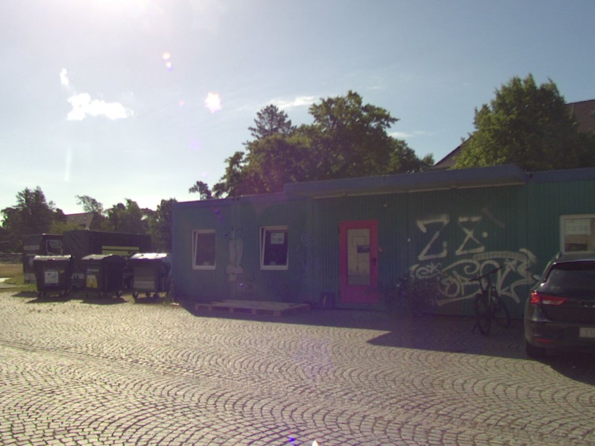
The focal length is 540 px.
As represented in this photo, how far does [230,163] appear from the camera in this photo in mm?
39483

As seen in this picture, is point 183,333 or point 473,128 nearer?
point 183,333

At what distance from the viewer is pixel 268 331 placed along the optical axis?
10.6 m

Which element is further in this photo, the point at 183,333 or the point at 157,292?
the point at 157,292

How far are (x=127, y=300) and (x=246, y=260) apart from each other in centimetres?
566

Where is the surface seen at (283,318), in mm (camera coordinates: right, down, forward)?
(-341, 2107, 12253)

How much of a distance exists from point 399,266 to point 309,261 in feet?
7.71

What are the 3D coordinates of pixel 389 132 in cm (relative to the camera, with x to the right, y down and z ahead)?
(654, -640, 4090)

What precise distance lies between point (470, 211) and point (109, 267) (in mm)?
11178

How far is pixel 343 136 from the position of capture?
4011cm

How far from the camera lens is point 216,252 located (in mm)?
17659

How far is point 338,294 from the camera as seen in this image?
13.7 metres

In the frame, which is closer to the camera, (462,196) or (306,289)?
(462,196)

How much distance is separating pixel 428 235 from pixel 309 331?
12.7 feet

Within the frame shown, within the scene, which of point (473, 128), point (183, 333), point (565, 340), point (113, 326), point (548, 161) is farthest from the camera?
point (473, 128)

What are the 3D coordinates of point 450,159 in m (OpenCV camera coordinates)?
(19.13, -7.76, 72.57)

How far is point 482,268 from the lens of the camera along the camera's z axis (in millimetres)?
12197

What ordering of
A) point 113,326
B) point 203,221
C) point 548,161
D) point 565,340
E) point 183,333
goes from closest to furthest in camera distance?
point 565,340, point 183,333, point 113,326, point 203,221, point 548,161

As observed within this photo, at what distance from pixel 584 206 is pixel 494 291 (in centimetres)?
273

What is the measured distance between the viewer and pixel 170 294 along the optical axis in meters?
16.8

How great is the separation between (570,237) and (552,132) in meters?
26.5

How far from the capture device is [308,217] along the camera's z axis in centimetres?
1423

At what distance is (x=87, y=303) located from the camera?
17.4 m
